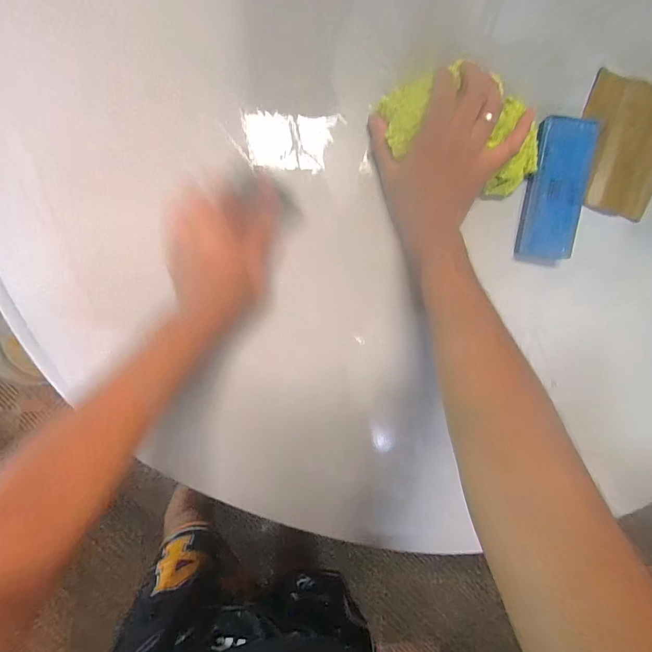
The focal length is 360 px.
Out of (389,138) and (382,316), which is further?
(382,316)

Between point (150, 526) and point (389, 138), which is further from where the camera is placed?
point (150, 526)

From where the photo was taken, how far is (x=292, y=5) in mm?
342

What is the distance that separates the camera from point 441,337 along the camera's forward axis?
311 millimetres

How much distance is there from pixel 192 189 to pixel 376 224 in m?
0.187

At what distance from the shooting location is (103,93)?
0.364 meters

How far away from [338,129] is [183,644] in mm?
636

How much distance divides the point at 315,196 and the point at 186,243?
14.4 cm

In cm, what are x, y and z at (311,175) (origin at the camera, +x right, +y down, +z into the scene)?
(-1.6, -15.9, 37.8)

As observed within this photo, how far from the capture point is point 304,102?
0.367 m

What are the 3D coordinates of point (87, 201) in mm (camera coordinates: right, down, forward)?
(-251, -131, 375)

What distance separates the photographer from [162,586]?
55.1cm

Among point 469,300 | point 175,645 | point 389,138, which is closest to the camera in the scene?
point 469,300

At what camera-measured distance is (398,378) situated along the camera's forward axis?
1.368 feet

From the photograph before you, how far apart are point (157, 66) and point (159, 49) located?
0.016 m

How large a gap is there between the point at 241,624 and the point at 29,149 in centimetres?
62.2

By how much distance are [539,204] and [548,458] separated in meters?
0.271

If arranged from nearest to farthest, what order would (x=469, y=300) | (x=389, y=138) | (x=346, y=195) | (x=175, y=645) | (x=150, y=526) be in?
(x=469, y=300) → (x=389, y=138) → (x=346, y=195) → (x=175, y=645) → (x=150, y=526)

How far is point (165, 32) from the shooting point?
35.8 cm

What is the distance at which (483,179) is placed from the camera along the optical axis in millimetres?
346

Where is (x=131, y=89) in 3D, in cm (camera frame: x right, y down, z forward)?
(-19.9, -24.2, 36.5)

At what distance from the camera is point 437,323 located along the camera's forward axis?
31.9cm

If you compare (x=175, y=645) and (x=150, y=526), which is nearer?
(x=175, y=645)
